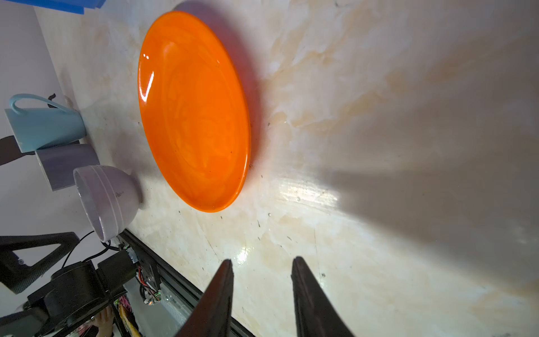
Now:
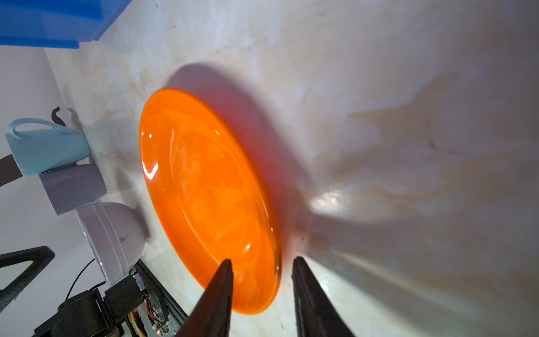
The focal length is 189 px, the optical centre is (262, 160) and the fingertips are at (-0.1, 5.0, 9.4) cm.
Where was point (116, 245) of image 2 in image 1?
[113, 200]
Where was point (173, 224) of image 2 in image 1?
[165, 153]
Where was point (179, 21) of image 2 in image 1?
out of view
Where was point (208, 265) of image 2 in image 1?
[198, 189]
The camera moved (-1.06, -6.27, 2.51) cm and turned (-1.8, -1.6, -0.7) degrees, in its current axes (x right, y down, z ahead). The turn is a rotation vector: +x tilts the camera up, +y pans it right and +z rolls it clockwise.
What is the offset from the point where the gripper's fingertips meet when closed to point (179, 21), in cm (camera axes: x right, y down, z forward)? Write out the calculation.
Match in image 1: out of view, so can't triangulate
Estimated depth: about 11.1 cm
Right of the camera: about -4.8 cm
Down from the camera: about -7.6 cm
Offset = (right, down, depth) - fingertips = (-4.8, -7.6, 11.1) - (-0.1, 5.0, 9.4) = (-4.7, -12.6, 1.7) cm
Would the fingertips close on that exact spot? no
